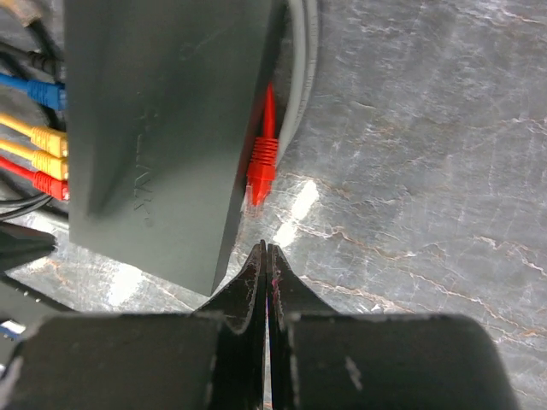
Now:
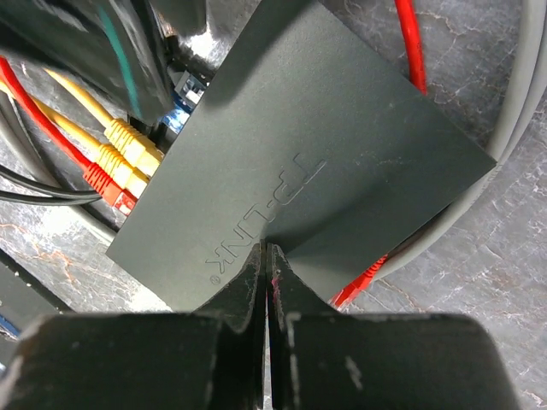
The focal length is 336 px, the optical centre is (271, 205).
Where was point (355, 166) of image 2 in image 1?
[181, 61]
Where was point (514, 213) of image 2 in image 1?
[359, 59]
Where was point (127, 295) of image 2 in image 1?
[109, 279]
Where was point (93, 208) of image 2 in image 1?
[52, 207]
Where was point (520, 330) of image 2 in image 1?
[432, 173]
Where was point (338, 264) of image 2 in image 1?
[215, 154]
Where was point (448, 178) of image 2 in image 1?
[249, 35]
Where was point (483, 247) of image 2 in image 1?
[353, 103]
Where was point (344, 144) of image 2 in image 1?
[165, 46]
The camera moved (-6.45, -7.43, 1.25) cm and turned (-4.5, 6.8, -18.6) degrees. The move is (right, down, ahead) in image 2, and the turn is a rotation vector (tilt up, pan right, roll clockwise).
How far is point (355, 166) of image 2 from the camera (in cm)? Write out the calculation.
Match in image 1: (181, 61)
Lens distortion: small
Corrected for the turn = (181, 61) rotated by (4.5, -6.8, 18.6) degrees = (193, -6)
Shift in y = -6 - 166 = -172 px
Pixels from centre = -6 - 205 = -211 px
Depth = (focal length · move down - pixels from centre · move ahead) / shift = (336 · (-7.43) - (-211) · 1.25) / (-172) = (-2496.48 - (-263.75)) / (-172) = -2232.73 / (-172) = 13.0 cm
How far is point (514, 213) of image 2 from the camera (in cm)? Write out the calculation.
Match in image 1: (359, 59)
Lens distortion: small
Corrected for the turn = (359, 59) rotated by (4.5, -6.8, 18.6) degrees = (366, 62)
Shift in y = 62 - 213 = -151 px
Pixels from centre = 62 - 205 = -143 px
Depth = (focal length · move down - pixels from centre · move ahead) / shift = (336 · (-7.43) - (-143) · 1.25) / (-151) = (-2496.48 - (-178.75)) / (-151) = -2317.73 / (-151) = 15.3 cm
